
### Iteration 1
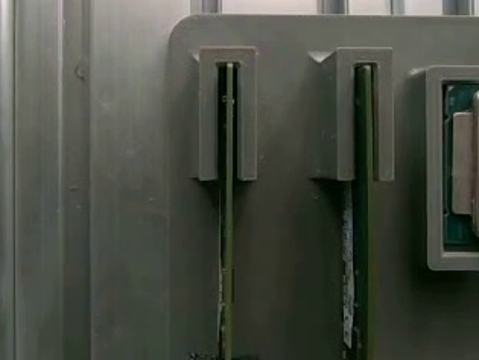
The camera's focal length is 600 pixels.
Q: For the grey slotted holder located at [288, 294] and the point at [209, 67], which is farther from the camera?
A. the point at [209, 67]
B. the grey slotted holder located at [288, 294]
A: B
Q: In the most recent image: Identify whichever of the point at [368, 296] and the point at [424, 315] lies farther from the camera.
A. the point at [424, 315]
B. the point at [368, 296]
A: A

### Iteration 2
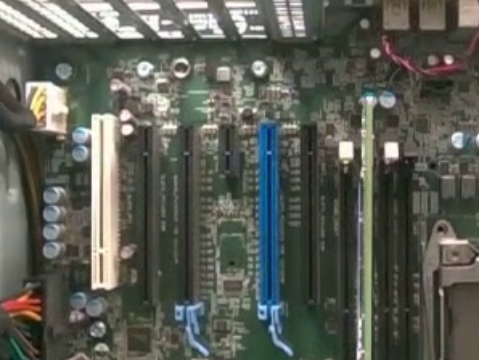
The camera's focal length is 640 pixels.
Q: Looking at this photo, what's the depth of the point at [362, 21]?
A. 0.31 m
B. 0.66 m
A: A

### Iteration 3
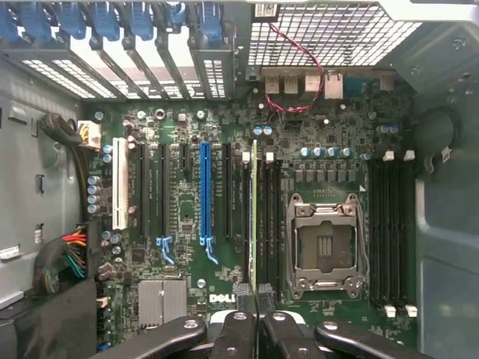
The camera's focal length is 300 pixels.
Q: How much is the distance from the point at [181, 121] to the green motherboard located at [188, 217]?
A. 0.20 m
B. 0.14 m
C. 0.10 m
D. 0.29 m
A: C
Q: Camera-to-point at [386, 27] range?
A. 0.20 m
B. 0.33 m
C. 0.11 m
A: A
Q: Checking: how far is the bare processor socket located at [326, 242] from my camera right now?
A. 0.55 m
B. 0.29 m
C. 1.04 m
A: B

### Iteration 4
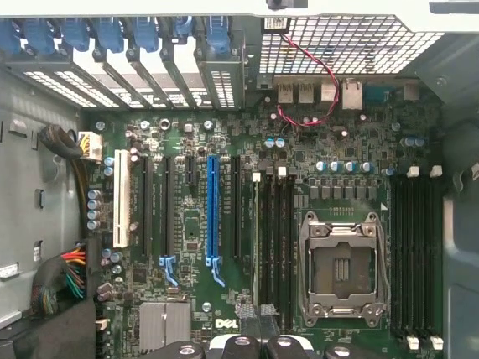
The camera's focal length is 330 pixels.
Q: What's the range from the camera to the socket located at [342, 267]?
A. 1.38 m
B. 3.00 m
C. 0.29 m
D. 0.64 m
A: C
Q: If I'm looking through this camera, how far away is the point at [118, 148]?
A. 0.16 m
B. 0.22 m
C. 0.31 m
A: C
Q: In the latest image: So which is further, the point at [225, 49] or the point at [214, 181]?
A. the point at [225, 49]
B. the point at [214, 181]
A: B
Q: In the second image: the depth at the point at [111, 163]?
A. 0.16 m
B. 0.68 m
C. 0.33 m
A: C
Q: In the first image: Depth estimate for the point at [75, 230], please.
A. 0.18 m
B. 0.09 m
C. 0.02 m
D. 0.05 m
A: A
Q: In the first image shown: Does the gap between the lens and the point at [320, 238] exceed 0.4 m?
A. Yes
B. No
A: B
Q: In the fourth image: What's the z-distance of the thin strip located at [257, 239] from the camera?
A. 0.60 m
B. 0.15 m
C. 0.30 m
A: C
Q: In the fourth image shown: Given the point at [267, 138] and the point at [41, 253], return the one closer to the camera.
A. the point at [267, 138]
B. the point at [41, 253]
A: B
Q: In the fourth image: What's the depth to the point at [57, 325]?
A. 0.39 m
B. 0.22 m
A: B
